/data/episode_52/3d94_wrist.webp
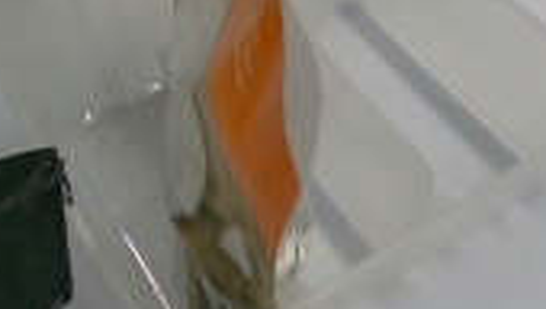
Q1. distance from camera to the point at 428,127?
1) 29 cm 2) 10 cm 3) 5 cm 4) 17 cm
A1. 1

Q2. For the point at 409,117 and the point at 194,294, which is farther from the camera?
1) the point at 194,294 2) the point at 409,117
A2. 2

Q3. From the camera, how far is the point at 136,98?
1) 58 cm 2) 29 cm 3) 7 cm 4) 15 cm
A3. 2

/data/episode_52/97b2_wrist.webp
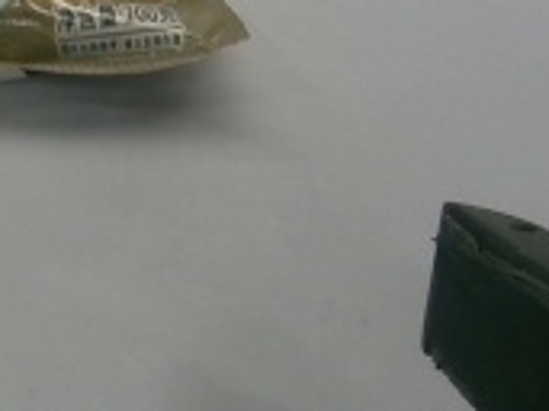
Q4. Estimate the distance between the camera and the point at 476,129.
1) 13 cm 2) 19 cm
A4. 2

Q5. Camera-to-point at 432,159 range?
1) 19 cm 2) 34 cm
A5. 1

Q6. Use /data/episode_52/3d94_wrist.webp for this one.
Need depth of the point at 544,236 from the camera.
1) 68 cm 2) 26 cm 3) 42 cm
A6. 2

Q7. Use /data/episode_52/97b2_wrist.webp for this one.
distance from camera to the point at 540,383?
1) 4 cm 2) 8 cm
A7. 2

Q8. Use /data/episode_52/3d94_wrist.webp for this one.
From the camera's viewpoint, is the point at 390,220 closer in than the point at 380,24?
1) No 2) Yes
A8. 2

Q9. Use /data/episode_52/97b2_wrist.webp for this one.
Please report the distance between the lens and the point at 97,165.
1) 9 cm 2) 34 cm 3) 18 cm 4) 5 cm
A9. 3

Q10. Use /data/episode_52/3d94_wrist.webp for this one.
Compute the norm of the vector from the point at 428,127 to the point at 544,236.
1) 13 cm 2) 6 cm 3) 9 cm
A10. 2

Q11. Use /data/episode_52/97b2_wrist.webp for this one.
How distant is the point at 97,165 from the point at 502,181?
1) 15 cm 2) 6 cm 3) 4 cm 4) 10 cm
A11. 4

